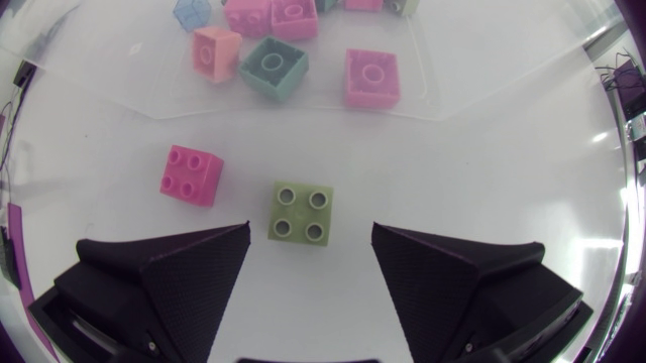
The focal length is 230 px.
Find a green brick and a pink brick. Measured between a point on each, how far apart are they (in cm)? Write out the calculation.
Green brick: pixel (301, 213), depth ≈ 11.4 cm
Pink brick: pixel (190, 173), depth ≈ 11.9 cm
Offset in the image plane ≈ 6.8 cm
Depth offset = 11.9 - 11.4 = 0.5 cm
Straight-line distance = √(offset in the image plane² + depth offset²) = √(6.8² + 0.5²) = 6.8 cm
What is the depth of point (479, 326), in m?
0.03
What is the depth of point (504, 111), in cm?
14.6
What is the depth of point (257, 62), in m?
0.13
